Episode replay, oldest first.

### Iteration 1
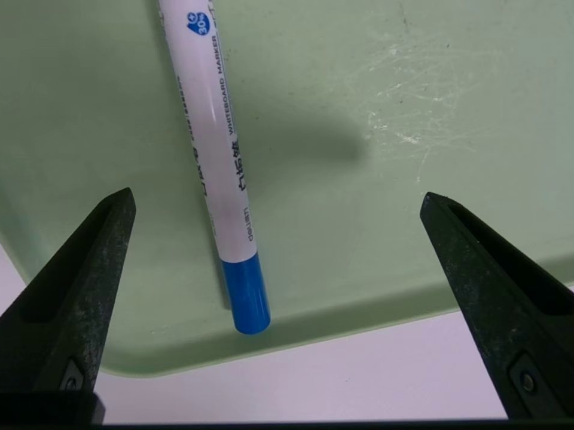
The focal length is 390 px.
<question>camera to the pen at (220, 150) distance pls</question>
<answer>0.130 m</answer>
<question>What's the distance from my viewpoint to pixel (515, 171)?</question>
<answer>0.168 m</answer>
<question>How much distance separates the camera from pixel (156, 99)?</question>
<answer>0.133 m</answer>
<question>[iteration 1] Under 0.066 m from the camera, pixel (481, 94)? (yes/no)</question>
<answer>no</answer>
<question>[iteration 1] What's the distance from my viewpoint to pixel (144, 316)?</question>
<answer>0.172 m</answer>

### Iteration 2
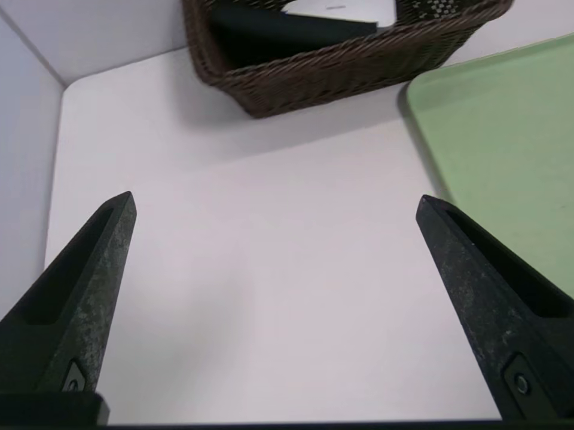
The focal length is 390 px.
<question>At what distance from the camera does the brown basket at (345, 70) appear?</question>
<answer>0.393 m</answer>
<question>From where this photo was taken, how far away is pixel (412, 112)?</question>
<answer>0.421 m</answer>

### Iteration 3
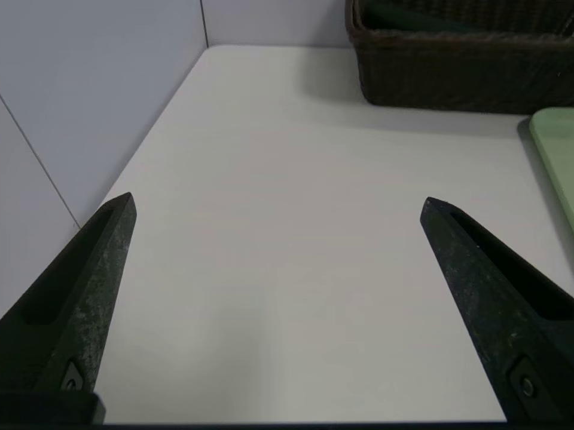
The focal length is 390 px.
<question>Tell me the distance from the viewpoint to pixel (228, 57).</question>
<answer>0.594 m</answer>
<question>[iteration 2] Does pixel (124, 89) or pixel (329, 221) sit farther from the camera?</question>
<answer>pixel (124, 89)</answer>
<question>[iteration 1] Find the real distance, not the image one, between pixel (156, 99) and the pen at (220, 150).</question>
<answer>0.031 m</answer>
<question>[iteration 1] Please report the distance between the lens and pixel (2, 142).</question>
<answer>0.130 m</answer>
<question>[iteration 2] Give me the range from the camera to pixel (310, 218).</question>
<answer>0.388 m</answer>
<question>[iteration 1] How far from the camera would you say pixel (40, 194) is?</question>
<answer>0.140 m</answer>
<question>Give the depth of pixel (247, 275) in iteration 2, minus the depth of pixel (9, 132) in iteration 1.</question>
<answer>0.241 m</answer>
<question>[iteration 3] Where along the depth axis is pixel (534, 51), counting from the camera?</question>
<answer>0.382 m</answer>
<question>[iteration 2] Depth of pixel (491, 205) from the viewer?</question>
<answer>0.367 m</answer>
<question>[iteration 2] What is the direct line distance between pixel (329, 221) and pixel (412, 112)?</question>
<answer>0.150 m</answer>
